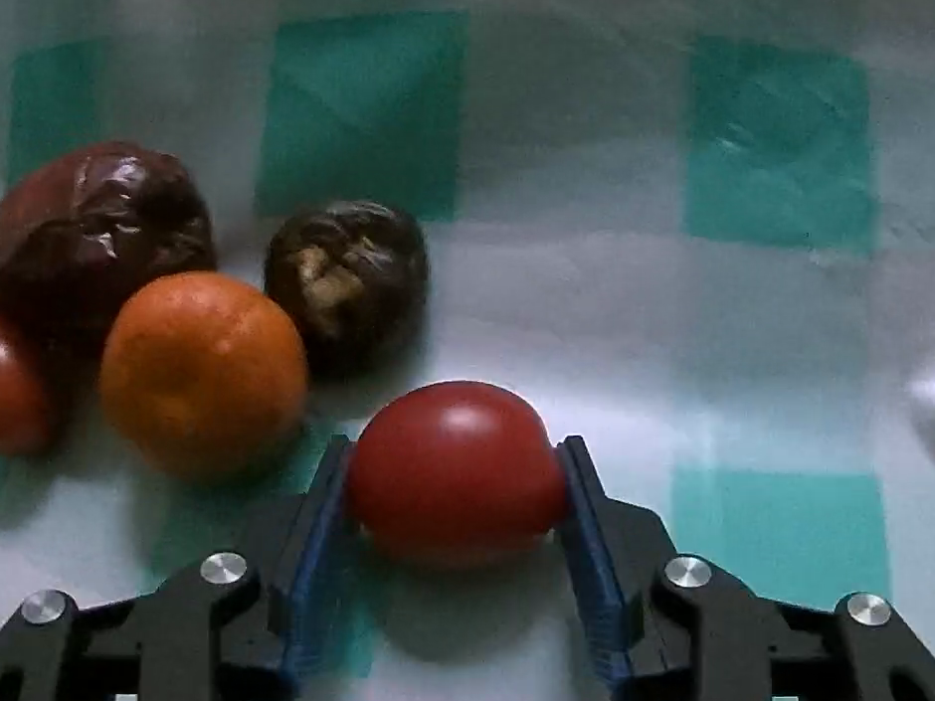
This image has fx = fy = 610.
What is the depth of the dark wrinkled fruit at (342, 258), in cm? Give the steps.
Real size ≈ 3.9 cm
Edge pixels: (314, 207), (394, 351)
Size in pixels = sqrt((394 - 314)^2 + (351 - 207)^2) = 165 px
Distance from the camera = focal length * real size / size in pixels = 610 * 3.9 / 165 = 14.4 cm
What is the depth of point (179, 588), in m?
0.071
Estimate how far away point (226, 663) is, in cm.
6.2
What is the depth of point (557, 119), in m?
0.149
